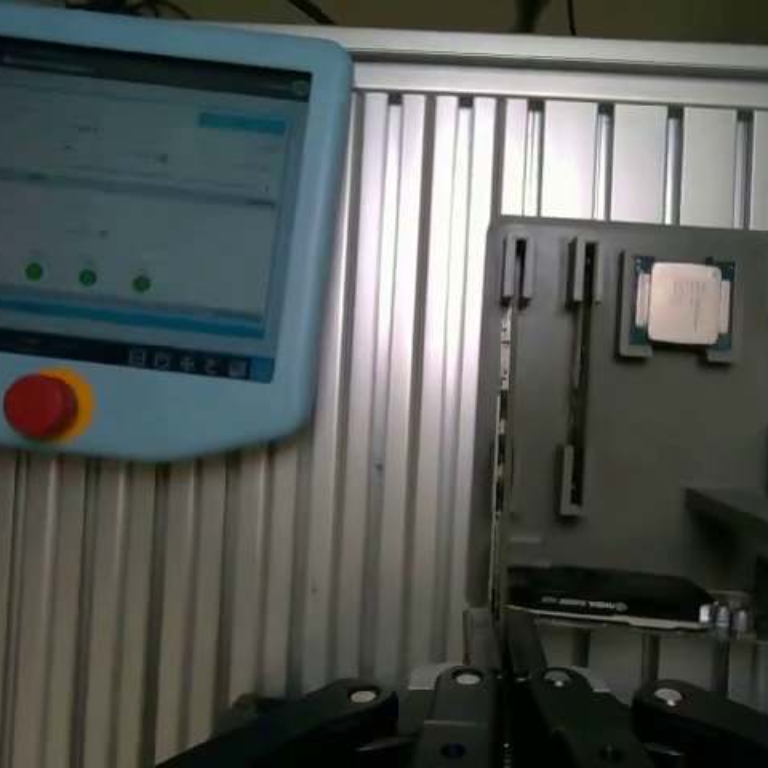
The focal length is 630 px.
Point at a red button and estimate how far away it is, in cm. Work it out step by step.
Location: (39, 404)
Opposite edges: (40, 375), (40, 439)
Span in the image = 439 - 375 = 64 px
Real span: about 3.1 cm
Depth = focal length * real span / span in the image = 630 * 3.1 / 64 = 30.5 cm
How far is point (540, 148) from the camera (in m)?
0.36
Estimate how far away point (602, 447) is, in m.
0.34
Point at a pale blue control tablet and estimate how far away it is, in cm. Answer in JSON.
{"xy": [141, 168], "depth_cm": 32.8}
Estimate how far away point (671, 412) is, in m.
0.34
